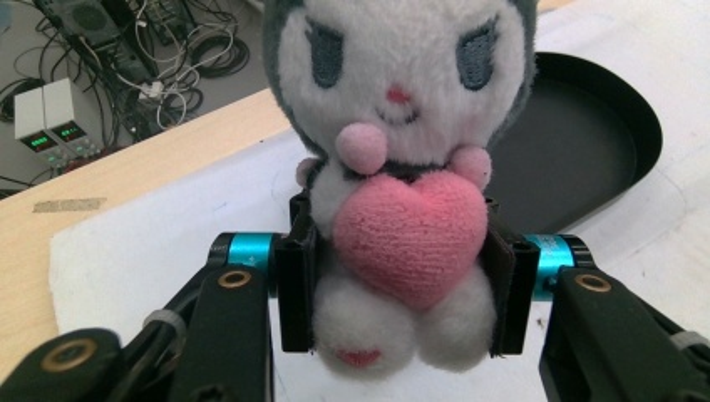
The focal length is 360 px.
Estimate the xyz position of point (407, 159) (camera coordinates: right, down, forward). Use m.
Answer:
(0.009, -0.007, 0.060)

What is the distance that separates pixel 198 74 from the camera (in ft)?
4.432

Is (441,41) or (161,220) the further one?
(161,220)

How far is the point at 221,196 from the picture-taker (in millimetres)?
310

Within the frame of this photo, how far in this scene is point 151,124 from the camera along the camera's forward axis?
1.235 metres

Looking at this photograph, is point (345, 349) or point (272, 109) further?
point (272, 109)

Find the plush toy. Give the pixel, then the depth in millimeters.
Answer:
(401,159), 60 millimeters

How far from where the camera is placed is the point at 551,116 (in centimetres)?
32.8

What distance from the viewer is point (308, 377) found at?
237mm

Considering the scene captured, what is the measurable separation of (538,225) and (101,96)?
1.519m

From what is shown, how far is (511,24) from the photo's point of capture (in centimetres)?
5.3

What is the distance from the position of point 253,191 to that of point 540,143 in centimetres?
25.1

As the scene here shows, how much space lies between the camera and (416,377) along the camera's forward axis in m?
0.233

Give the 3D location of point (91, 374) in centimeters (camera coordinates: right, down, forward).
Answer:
(-3.6, 2.4, 5.0)

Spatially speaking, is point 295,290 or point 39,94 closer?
point 295,290

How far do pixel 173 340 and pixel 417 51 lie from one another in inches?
2.51

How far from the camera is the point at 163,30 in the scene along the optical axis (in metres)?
1.406

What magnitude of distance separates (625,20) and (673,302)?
0.306 meters
